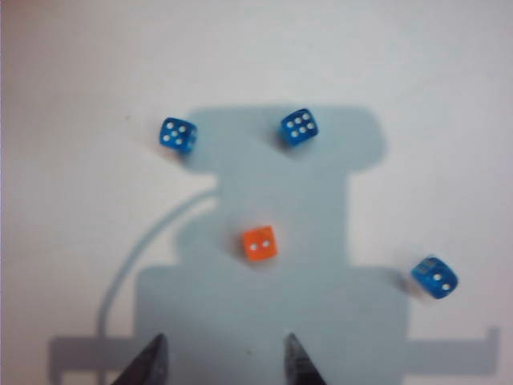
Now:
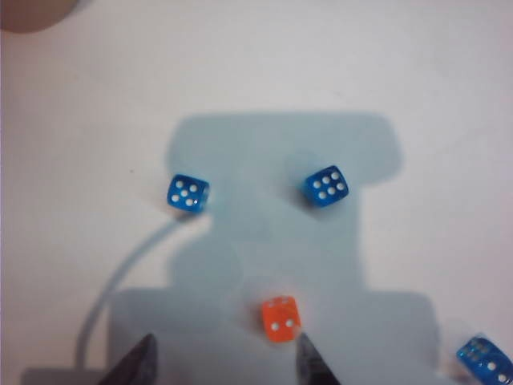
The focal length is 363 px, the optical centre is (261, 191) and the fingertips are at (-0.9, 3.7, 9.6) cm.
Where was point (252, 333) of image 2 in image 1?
[234, 257]
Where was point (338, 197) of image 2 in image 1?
[308, 136]
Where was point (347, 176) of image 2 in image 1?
[318, 120]
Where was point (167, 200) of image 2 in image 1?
[159, 140]
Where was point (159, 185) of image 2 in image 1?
[152, 128]
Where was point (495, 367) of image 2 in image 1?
[440, 278]
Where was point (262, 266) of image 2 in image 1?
[243, 199]
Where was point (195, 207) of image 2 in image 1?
[184, 146]
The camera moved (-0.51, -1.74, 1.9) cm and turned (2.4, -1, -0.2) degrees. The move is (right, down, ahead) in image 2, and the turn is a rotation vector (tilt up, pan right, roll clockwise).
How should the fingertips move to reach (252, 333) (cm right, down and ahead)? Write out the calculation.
Same point in image 1: (234, 257)
Lens distortion: small
With the camera's turn undone = (234, 257) rotated by (-2.4, 1, 0.2) degrees = (240, 273)
Parallax in y = 273 - 333 = -60 px
Pixels from centre = 273 - 191 = 82 px
Depth = (focal length * move down - pixels from centre * move ahead) / parallax = (363 * (-1.74) - 82 * 1.9) / (-60) = (-631.62 - 155.8) / (-60) = -787.42 / (-60) = 13.1 cm
Right of the camera = (x - centre x) * depth / focal length = (252 - 261) * 13.1 / 363 = -0.3 cm
Down from the camera = (y - centre y) * depth / focal length = (333 - 191) * 13.1 / 363 = 5.1 cm
From the fingertips = (right, down, depth) - fingertips = (-0.3, 5.1, 13.1) - (-0.9, 3.7, 9.6) = (0.6, 1.4, 3.5) cm
Would closing now pinch that exact spot? no
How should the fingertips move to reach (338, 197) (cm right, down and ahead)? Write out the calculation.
Same point in image 1: (308, 136)
Lens distortion: small
With the camera's turn undone = (308, 136) rotated by (-2.4, 1, 0.2) degrees = (314, 152)
Parallax in y = 152 - 197 = -45 px
Pixels from centre = 152 - 191 = -39 px
Depth = (focal length * move down - pixels from centre * move ahead) / parallax = (363 * (-1.74) - (-39) * 1.9) / (-45) = (-631.62 - (-74.1)) / (-45) = -557.52 / (-45) = 12.4 cm
Right of the camera = (x - centre x) * depth / focal length = (338 - 261) * 12.4 / 363 = 2.6 cm
Down from the camera = (y - centre y) * depth / focal length = (197 - 191) * 12.4 / 363 = 0.2 cm
From the fingertips = (right, down, depth) - fingertips = (2.6, 0.2, 12.4) - (-0.9, 3.7, 9.6) = (3.5, -3.5, 2.8) cm
Would closing now pinch that exact spot? no
